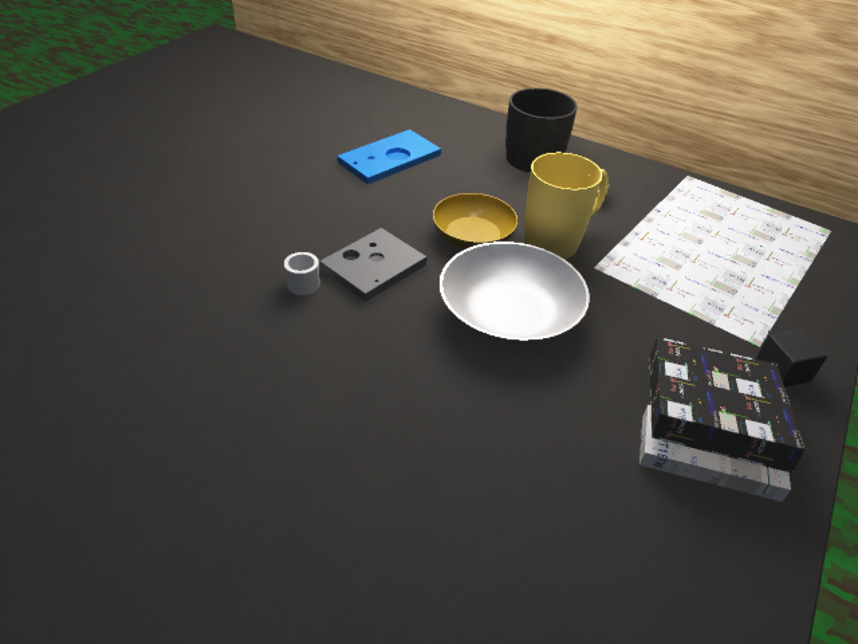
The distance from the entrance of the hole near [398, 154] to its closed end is 0.8cm.
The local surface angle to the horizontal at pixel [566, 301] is 39°.
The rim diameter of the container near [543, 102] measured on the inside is 9.1cm.
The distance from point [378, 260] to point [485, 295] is 13.9cm.
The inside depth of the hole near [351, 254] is 1.1cm.
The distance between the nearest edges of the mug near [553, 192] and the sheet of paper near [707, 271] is 3.2cm.
